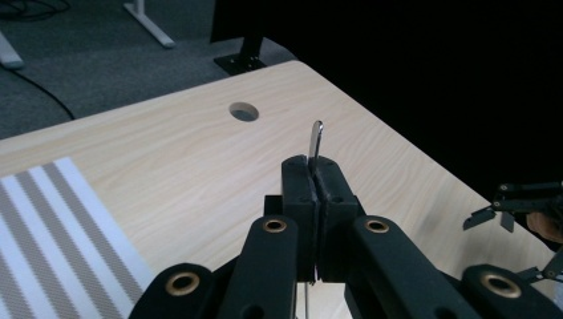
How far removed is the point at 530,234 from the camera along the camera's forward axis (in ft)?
1.608

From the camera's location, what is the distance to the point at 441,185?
50.5 cm

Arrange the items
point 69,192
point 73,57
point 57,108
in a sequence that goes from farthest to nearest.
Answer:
point 73,57, point 57,108, point 69,192

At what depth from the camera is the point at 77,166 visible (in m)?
0.314

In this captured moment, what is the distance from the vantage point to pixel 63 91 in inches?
48.48

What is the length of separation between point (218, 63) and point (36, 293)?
1.654 metres

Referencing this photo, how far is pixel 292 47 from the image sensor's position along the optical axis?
5.089 feet

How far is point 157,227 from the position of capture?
29.7 cm

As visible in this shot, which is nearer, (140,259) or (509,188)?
(140,259)

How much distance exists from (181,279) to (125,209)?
28.3cm

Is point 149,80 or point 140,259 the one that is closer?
point 140,259

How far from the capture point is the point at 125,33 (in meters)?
1.658

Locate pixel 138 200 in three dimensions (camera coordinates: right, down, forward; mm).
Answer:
(-154, 45, 311)

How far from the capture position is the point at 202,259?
0.291 m

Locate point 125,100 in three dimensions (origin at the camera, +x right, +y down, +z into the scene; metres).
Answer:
(-0.709, -0.268, 1.311)

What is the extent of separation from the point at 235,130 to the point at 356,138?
222mm

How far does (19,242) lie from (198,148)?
0.201 m

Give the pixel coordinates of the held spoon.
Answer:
(318, 134)
